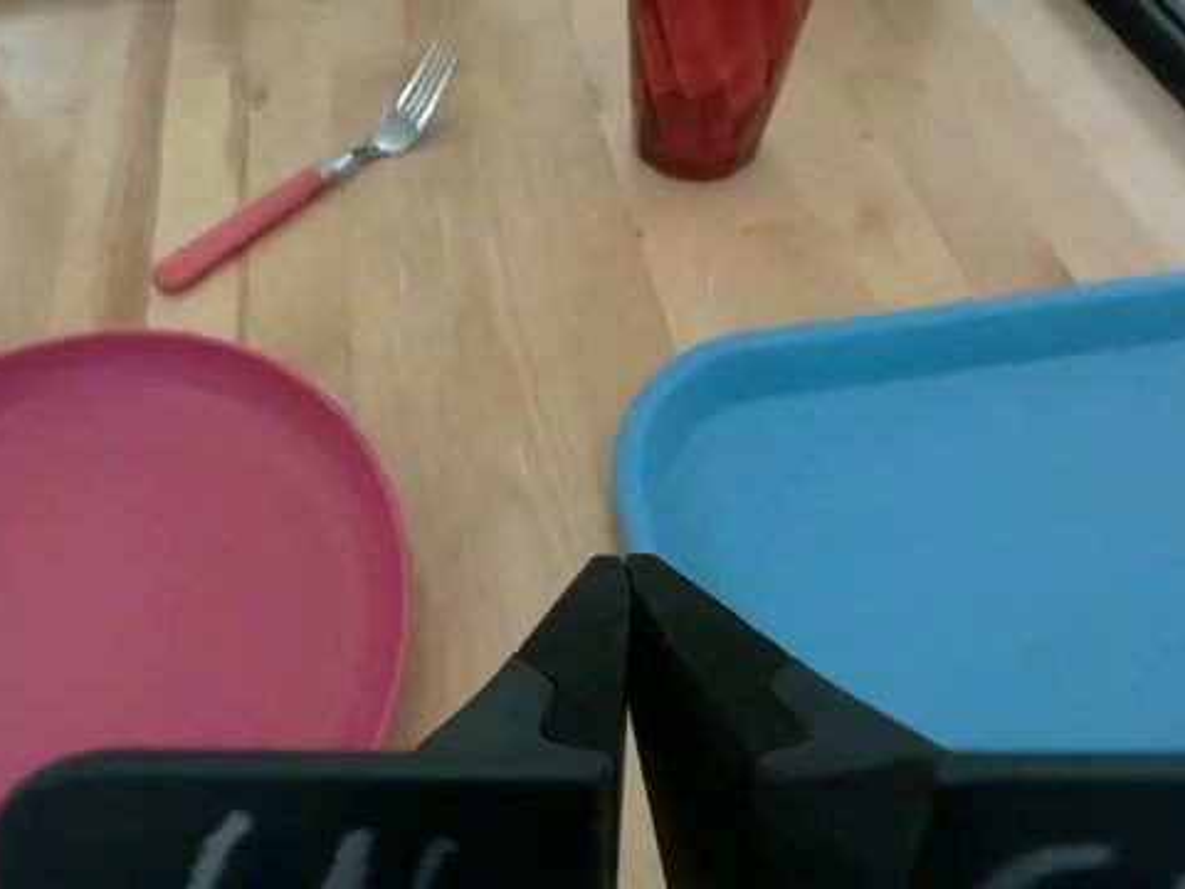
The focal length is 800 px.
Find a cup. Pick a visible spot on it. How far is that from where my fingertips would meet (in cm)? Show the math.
Where the fingertips would meet: at (618, 589), depth ≈ 10.9 cm
Cup: at (712, 45), depth ≈ 33.0 cm
Ahead = object depth - fingertip depth = 33.0 - 10.9 = 22.1 cm
Right of the fingertips ≈ 6.1 cm
Down from the fingertips ≈ -18.7 cm
Distance = sqrt(ahead^2 + right^2 + down^2) = sqrt(22.1^2 + 6.1^2 + (-18.7)^2) = 29.6 cm
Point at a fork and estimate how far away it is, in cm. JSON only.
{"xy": [218, 245], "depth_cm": 37.4}
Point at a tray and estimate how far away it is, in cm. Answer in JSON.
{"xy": [991, 492], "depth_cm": 30.1}
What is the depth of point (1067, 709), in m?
0.261
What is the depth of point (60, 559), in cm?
30.0
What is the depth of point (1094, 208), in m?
0.375
